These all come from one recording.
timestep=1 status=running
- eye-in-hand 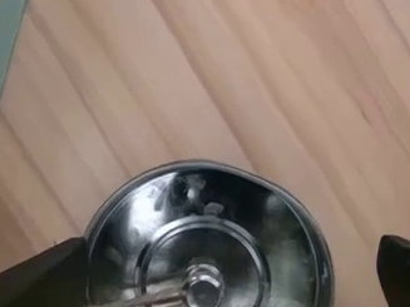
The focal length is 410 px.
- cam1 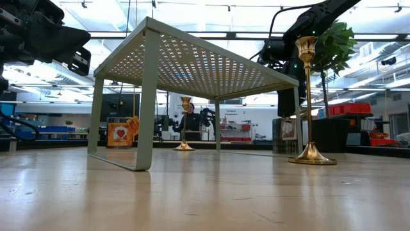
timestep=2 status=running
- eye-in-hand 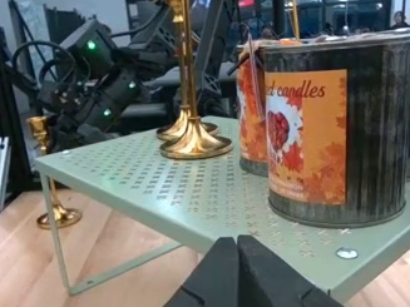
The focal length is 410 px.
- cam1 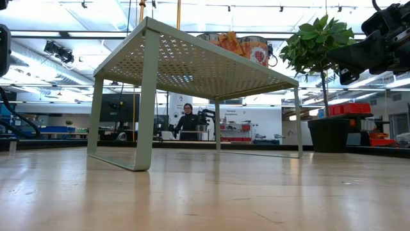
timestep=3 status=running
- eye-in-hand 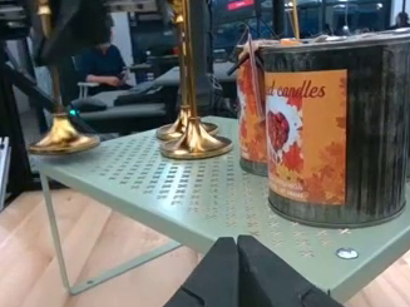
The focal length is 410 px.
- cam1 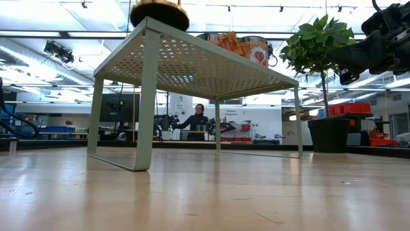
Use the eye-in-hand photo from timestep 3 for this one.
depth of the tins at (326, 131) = 17.4 cm
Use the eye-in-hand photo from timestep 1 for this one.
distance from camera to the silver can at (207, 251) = 10.7 cm
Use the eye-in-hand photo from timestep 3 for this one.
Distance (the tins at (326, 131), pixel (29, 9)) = 30.5 cm
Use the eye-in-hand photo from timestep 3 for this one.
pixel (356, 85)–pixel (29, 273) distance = 44.5 cm
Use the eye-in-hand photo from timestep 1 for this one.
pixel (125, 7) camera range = 20.8 cm
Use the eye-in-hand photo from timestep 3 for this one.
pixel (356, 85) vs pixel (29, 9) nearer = Pixel (356, 85)
